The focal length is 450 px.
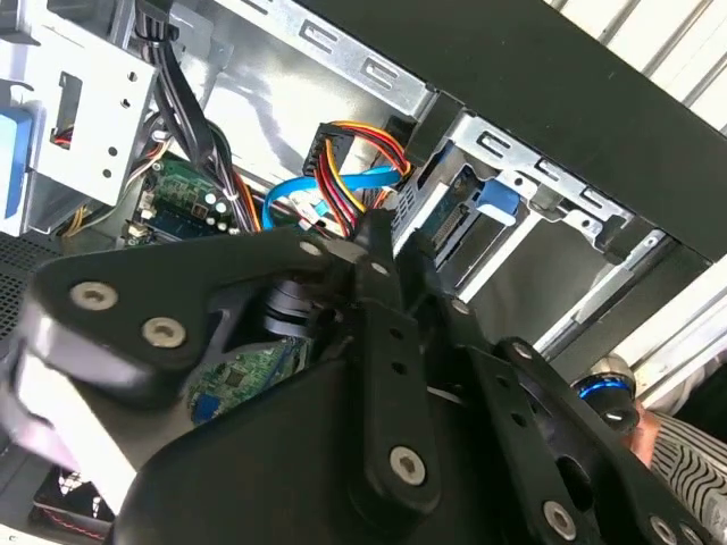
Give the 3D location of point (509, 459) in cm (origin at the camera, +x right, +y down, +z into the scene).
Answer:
(2.4, 3.1, 7.3)

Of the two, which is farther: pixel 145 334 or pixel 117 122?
pixel 117 122

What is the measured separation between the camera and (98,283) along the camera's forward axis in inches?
2.83

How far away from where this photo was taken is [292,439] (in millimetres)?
67

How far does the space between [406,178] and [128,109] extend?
5.43 inches

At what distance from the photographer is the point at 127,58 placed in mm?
151

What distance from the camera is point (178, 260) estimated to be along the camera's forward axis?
8.5cm

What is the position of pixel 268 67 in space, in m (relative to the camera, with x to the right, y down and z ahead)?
(-0.062, -0.137, 0.303)

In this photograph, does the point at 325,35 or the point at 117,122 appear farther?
the point at 117,122

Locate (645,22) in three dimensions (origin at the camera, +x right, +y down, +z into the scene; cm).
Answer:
(18.5, -16.1, 28.9)

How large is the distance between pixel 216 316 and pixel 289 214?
21.4cm

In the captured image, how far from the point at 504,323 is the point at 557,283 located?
0.186ft

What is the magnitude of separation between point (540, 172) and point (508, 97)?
3.3 centimetres

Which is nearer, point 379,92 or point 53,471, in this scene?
point 379,92

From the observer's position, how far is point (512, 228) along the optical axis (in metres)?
0.194

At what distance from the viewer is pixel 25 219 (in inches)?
7.57

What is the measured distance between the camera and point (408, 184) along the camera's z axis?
0.244 metres

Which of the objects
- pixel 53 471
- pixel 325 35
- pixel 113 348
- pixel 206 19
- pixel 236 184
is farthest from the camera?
pixel 53 471

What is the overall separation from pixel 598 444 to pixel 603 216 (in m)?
0.107

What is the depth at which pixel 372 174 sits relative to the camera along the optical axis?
0.776 ft

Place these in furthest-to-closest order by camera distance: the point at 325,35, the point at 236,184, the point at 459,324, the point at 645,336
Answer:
the point at 645,336, the point at 236,184, the point at 325,35, the point at 459,324

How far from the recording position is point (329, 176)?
17.6 cm

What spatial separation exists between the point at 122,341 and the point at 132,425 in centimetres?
1.2
